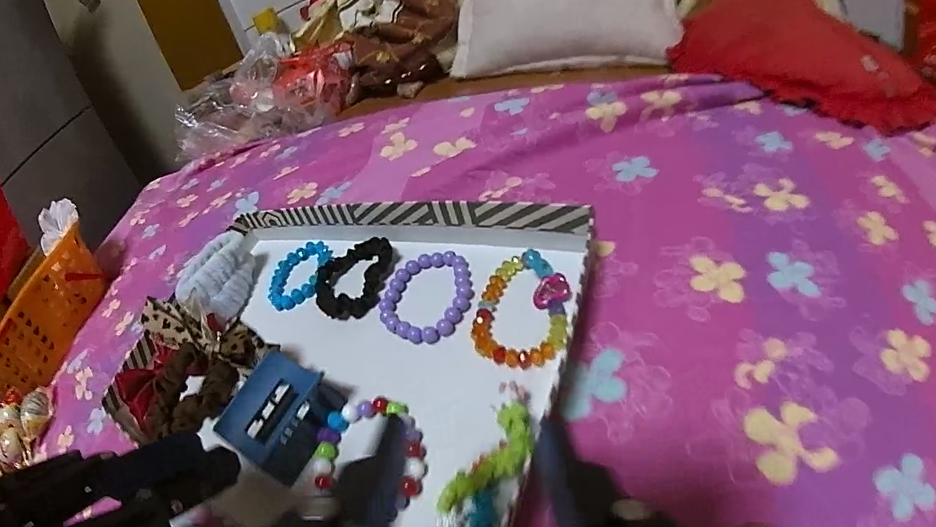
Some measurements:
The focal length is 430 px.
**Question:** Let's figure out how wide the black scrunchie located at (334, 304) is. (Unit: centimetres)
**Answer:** Maybe 6.0 centimetres.

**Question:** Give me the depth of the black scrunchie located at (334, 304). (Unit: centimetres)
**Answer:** 28.0 centimetres from the camera.

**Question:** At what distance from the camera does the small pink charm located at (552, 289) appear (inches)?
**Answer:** Roughly 9.5 inches from the viewpoint.

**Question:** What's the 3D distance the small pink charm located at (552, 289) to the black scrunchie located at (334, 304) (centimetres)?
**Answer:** It comes to 14.4 centimetres.

